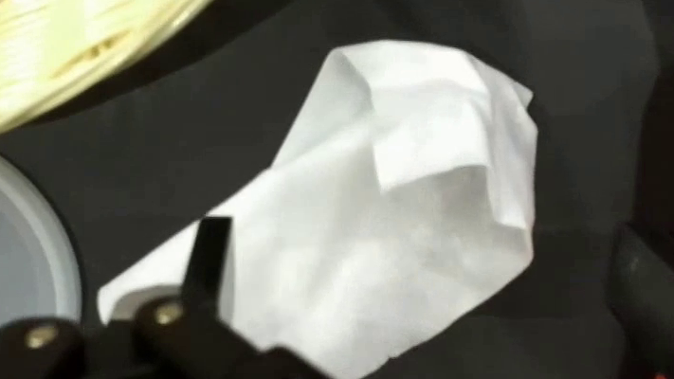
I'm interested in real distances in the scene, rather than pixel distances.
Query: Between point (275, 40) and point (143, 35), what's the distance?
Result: ~0.060 m
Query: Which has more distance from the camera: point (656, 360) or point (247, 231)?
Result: point (247, 231)
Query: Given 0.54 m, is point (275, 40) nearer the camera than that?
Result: yes
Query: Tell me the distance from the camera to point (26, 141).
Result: ~0.235 m
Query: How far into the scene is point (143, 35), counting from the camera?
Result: ~0.169 m
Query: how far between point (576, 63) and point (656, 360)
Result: ~0.103 m
